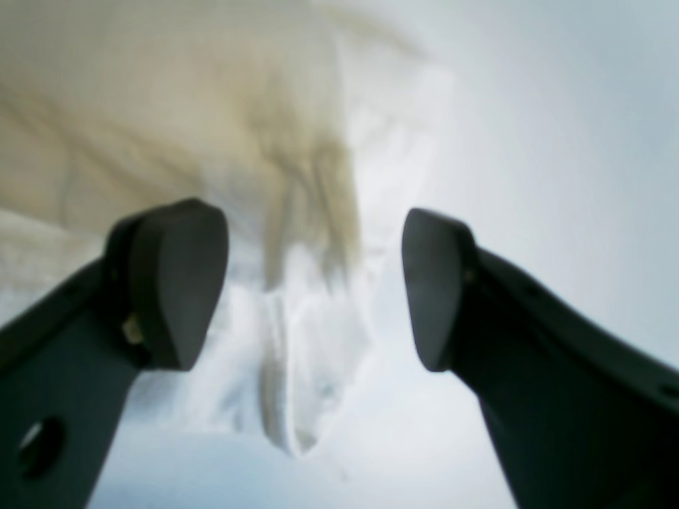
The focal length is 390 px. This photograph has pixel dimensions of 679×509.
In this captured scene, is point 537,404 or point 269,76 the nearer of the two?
point 537,404

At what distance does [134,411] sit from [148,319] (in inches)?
4.26

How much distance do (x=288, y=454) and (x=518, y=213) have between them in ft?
0.505

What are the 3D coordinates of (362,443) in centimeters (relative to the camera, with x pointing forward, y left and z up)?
(18.8, -1.1, -9.1)

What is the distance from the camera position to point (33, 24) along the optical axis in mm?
125

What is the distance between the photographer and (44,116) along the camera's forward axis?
0.131 m

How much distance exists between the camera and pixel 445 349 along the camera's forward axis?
3.50 inches

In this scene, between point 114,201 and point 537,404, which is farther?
point 114,201

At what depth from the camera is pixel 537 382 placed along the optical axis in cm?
6.8

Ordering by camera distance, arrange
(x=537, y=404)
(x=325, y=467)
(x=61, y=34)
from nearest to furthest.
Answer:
(x=537, y=404), (x=61, y=34), (x=325, y=467)

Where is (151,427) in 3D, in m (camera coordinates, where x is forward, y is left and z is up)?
(0.161, 0.082, -0.075)

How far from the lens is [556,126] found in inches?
7.10

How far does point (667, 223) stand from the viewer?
0.678ft

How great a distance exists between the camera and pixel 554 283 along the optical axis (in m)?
0.198

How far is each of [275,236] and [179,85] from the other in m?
0.067

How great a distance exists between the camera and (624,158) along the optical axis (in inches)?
7.57

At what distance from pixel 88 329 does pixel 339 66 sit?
0.129 meters

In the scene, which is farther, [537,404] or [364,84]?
[364,84]

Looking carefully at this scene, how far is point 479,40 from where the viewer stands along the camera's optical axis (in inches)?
6.44

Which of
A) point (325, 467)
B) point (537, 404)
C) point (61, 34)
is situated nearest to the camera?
point (537, 404)

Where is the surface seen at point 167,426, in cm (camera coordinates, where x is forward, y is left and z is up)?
(16.3, 7.5, -7.5)

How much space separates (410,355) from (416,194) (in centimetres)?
7.5

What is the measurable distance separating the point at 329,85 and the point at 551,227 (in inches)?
4.83
